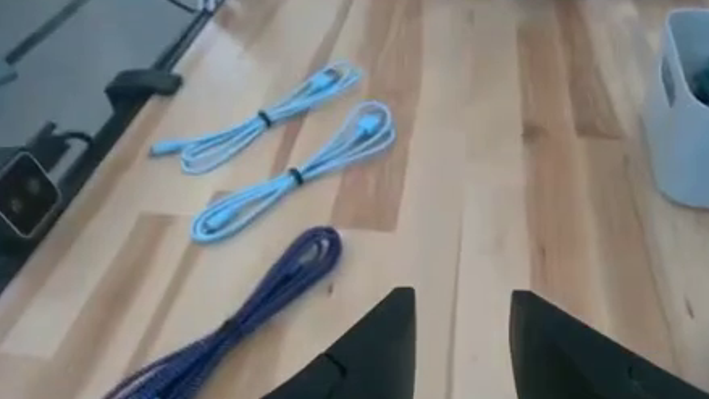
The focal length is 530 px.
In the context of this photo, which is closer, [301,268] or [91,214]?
[301,268]

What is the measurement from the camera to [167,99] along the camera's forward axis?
0.473 metres

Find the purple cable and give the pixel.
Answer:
(244,323)

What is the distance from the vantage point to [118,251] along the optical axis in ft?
1.162

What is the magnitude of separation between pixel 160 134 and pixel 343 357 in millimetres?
402

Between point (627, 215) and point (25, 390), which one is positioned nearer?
point (25, 390)

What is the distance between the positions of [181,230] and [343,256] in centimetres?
11.1

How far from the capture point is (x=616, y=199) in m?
0.348

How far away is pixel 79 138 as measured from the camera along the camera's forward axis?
1.389 ft

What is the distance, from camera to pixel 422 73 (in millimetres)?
474

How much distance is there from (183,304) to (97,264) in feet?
0.230

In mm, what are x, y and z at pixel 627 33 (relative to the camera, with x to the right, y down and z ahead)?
(272, -166, 500)

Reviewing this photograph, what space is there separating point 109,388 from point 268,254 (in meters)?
0.112

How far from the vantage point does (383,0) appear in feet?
1.895

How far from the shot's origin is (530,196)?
356 mm

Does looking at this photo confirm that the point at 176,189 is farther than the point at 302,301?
Yes

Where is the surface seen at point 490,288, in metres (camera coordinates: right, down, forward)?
(0.082, 0.053, 0.307)

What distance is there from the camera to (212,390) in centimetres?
27.9
